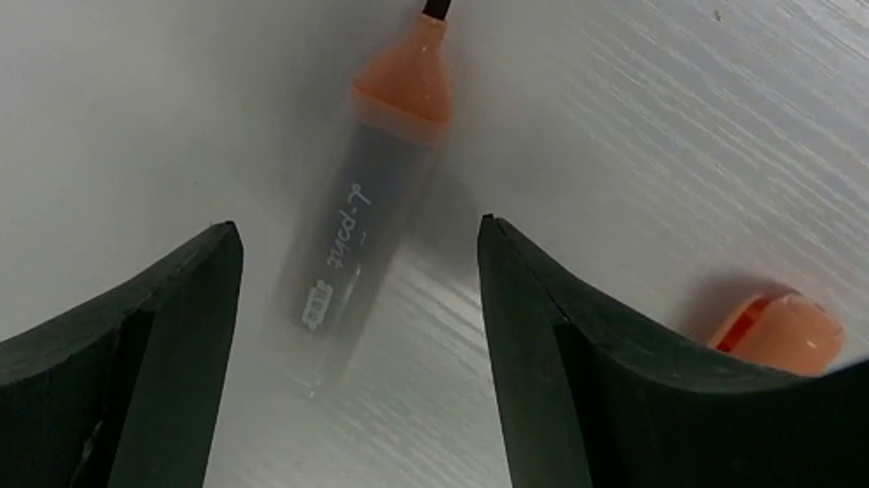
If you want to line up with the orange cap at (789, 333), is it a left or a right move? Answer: Right
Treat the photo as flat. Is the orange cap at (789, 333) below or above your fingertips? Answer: Below
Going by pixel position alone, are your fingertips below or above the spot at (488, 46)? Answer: Below
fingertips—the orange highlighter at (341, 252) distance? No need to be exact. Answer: Approximately 1 cm
